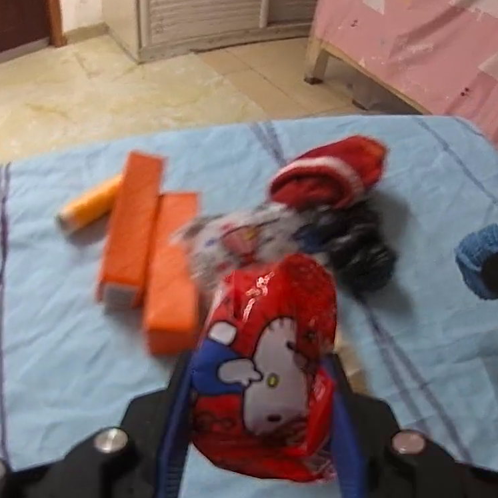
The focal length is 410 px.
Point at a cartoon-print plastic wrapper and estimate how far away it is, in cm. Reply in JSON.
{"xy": [261, 382], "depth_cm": 10.5}
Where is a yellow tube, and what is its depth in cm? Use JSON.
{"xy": [94, 204], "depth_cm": 23.6}
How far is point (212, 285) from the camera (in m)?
0.187
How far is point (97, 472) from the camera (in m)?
0.067
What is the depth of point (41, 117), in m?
1.577
